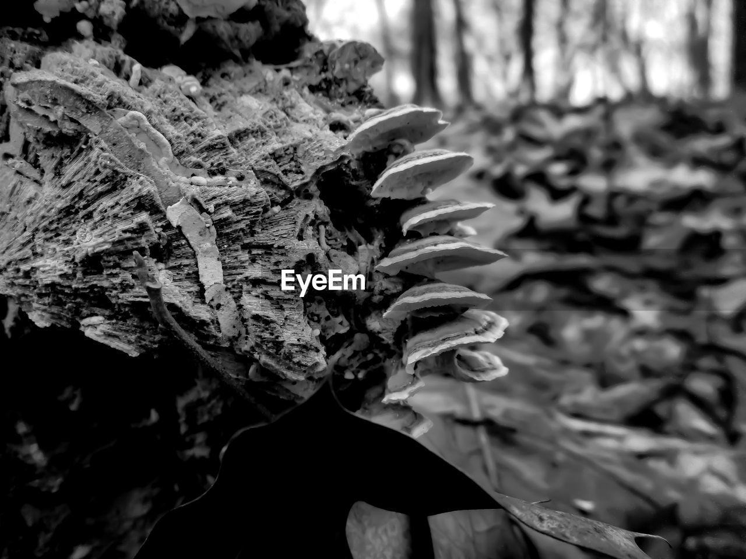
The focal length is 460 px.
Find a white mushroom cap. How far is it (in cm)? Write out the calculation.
Pixel: (436, 255)
Edge pixels: (378, 263), (503, 253)
Size in pixels = sqrt((503 - 378)^2 + (263 - 253)^2) = 125 px
Actual size ≈ 3.3 cm
Distance = focal length * actual size / size in pixels = 460 * 3.3 / 125 = 12.1 cm
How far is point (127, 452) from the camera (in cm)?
13.5
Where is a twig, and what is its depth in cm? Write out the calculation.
Pixel: (186, 335)
Edge pixels: (132, 253), (268, 419)
Size in pixels = sqrt((268 - 132)^2 + (419 - 253)^2) = 215 px
Actual size ≈ 4.9 cm
Distance = focal length * actual size / size in pixels = 460 * 4.9 / 215 = 10.5 cm
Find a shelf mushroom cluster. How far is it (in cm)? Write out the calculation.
Pixel: (432, 252)
Edge pixels: (405, 104), (457, 377)
Size in pixels = sqrt((457 - 405)^2 + (377 - 104)^2) = 278 px
Actual size ≈ 7.5 cm
Distance = focal length * actual size / size in pixels = 460 * 7.5 / 278 = 12.4 cm
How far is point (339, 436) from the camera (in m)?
0.094
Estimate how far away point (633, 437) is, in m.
0.166
